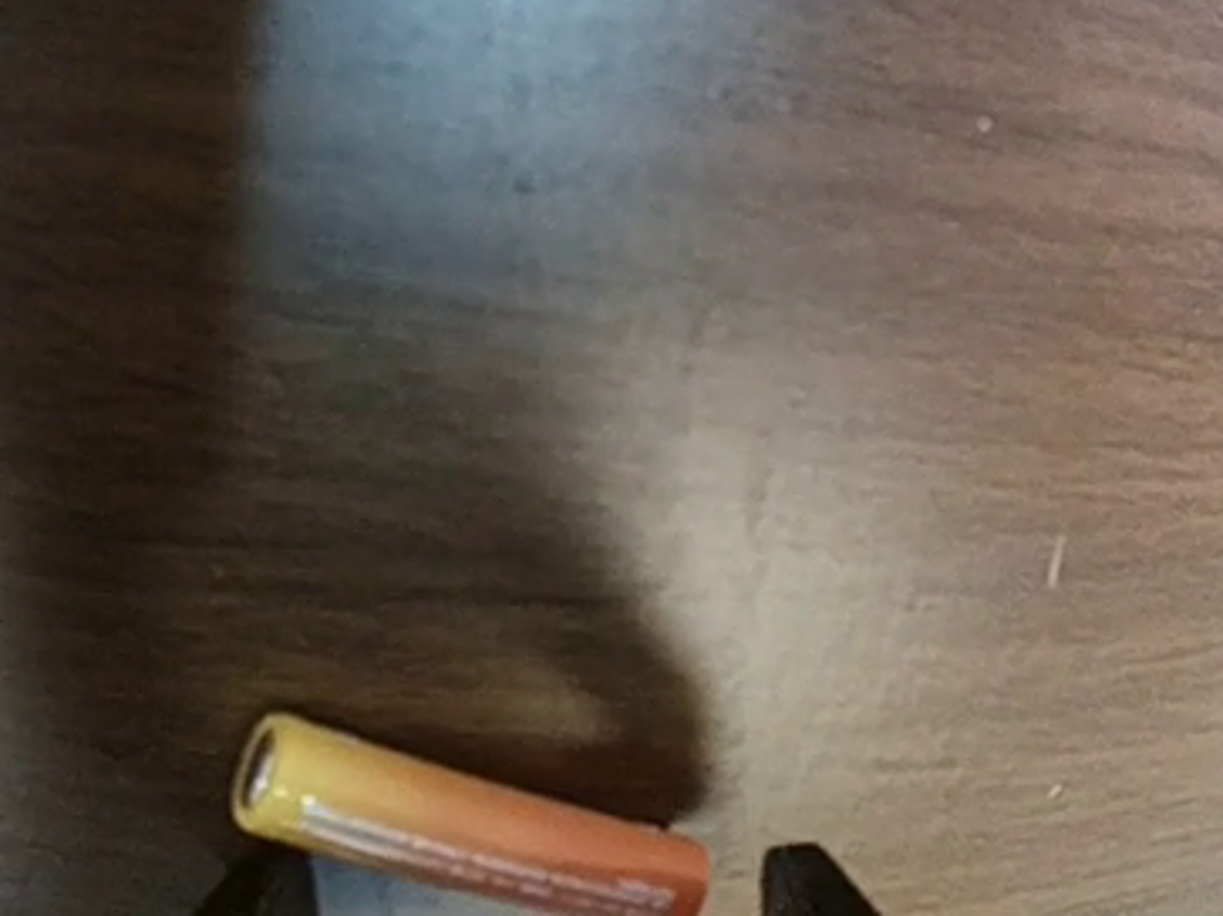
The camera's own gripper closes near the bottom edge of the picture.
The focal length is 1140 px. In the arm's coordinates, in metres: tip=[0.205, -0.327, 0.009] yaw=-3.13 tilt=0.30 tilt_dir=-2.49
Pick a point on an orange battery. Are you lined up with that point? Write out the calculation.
Orange battery: at (318, 789)
Spot straight below the gripper: (536, 898)
Gap right in the image ≈ -0.018 m
Gap up in the image ≈ 0.016 m
Image right, in the arm's axes = (cos(yaw), sin(yaw)) = (cos(-3.13), sin(-3.13)) = (-1.000, -0.012)
Image up, in the arm's axes = (-sin(yaw), cos(yaw)) = (0.012, -1.000)
Move = gap right × image right + gap up × image up = -0.018 × (-1.000, -0.012) + 0.016 × (0.012, -1.000) = (0.018, -0.016) m
Goal = tip + move = (0.205, -0.327) + (0.018, -0.016) = (0.223, -0.343) m
Distance to move = √(0.018² + (-0.016)²) = 0.024 m
Lined up (within 0.02 m)? 0.024 ≥ 0.02, so no
